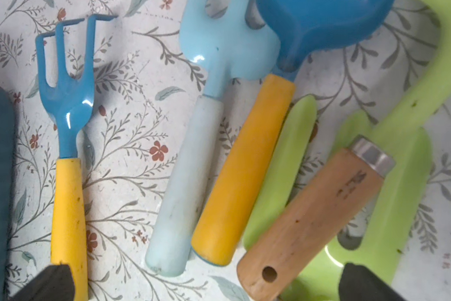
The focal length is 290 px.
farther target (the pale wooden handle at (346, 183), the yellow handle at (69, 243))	yellow handle
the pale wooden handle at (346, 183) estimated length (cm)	7.9
